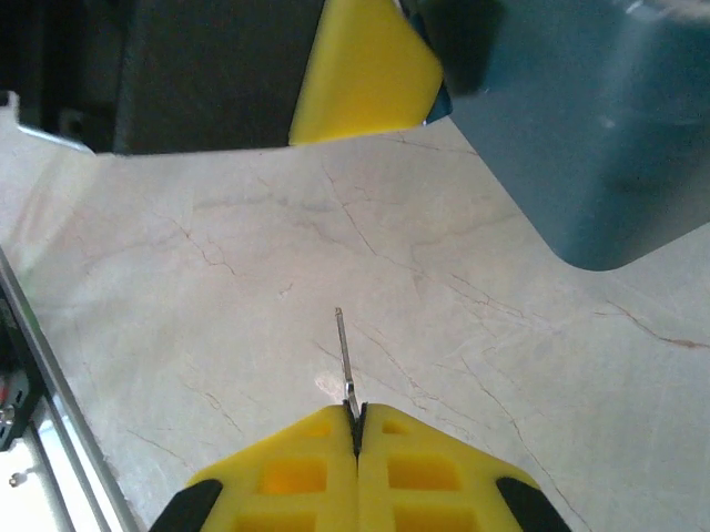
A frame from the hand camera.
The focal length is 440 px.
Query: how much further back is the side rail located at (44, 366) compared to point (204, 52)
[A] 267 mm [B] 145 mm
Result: A
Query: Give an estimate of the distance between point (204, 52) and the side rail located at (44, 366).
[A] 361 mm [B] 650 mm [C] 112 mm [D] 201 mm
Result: A
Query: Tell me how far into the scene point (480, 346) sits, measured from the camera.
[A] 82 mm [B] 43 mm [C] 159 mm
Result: C
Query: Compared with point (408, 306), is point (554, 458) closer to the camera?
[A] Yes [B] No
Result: A
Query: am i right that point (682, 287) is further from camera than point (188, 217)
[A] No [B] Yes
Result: A
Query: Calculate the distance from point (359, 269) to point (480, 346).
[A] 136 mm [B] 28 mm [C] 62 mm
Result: C
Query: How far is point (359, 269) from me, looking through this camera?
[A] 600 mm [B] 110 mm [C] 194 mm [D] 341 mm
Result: C
